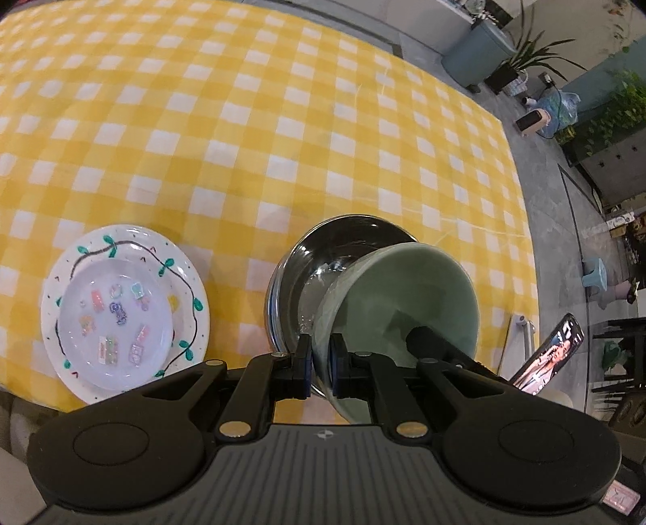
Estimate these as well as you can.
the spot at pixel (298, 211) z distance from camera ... 26.0cm.
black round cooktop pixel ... Not visible.
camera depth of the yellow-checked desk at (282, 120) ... 27.6cm.
